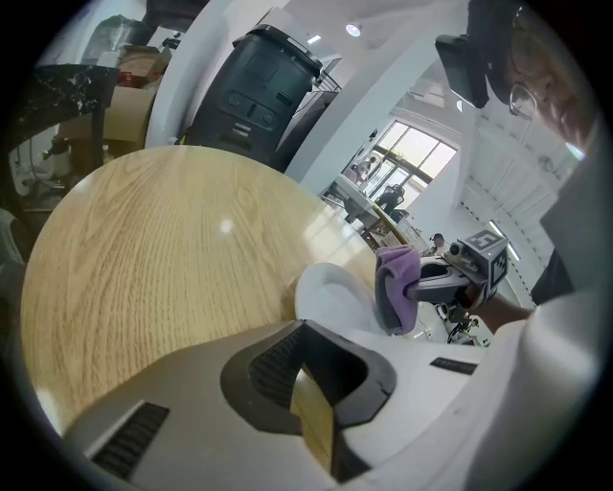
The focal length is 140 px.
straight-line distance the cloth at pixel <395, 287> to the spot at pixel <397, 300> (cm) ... 2.7
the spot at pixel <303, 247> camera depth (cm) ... 20.8
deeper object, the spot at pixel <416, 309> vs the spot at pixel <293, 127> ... spot at pixel <293, 127>
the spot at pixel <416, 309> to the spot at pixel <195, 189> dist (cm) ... 35.4
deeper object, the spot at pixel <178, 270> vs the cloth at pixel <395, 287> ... cloth at pixel <395, 287>
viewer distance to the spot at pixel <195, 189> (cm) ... 15.2
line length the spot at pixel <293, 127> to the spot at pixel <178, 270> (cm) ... 135.8
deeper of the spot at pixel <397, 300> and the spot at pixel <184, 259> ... spot at pixel <397, 300>
